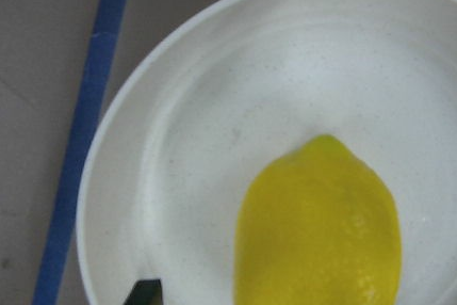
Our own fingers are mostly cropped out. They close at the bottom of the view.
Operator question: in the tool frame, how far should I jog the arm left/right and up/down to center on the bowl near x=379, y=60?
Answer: 3.1 cm right; 7.5 cm up.
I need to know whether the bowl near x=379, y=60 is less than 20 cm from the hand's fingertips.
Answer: Yes.
